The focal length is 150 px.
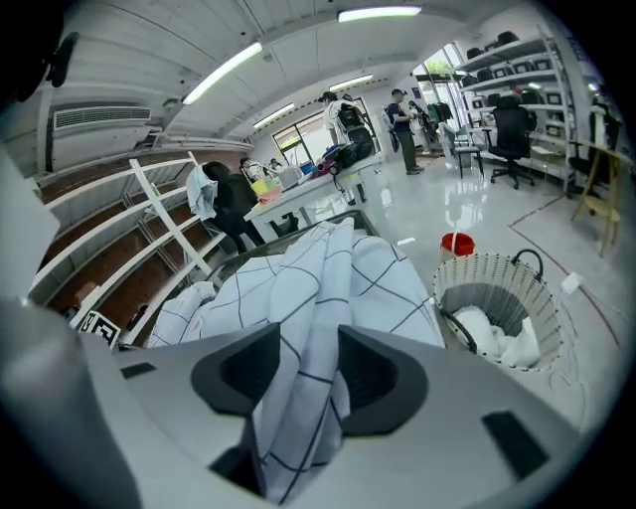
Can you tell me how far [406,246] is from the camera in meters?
1.111

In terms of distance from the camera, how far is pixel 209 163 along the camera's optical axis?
2.505ft

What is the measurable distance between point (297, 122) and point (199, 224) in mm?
4540

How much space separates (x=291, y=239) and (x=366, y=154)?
1.418ft

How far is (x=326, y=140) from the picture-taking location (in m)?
4.361

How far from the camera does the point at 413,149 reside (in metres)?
2.314

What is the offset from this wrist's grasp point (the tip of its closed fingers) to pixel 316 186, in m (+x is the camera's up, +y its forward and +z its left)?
(0.305, 0.422, -0.037)

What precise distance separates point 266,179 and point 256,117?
421.0 centimetres

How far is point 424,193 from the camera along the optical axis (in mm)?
1673

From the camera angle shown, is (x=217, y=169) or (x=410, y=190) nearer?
(x=217, y=169)

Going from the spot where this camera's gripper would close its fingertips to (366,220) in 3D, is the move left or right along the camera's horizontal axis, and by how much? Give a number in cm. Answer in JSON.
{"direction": "right", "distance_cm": 14.7}

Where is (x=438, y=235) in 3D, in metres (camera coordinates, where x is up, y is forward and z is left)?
(0.158, 1.020, -1.092)

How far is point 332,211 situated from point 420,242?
1.622m

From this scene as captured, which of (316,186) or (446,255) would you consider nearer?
(316,186)

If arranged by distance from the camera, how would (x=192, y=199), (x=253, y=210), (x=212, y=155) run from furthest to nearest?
(x=212, y=155)
(x=192, y=199)
(x=253, y=210)

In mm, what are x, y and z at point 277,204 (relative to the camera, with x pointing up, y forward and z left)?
(202, 587, 125)

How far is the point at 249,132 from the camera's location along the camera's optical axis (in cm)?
386.0

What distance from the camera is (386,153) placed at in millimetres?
4299

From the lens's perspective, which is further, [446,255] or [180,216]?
[180,216]

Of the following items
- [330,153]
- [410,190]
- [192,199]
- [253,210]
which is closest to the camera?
[330,153]

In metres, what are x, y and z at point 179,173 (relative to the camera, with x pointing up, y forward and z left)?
(1.318, 1.817, 2.109)

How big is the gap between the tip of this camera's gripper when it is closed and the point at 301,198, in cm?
53.2

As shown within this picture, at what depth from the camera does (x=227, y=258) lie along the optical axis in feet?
8.111

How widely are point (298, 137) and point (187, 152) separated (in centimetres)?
356.5

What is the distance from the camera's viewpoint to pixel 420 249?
1.008m

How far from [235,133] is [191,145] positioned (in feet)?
5.719
